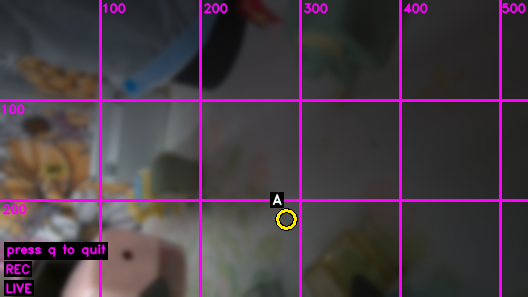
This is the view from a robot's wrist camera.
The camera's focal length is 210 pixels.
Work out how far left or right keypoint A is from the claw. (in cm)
3.0 centimetres to the right
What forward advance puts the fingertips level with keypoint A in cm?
13.3 centimetres
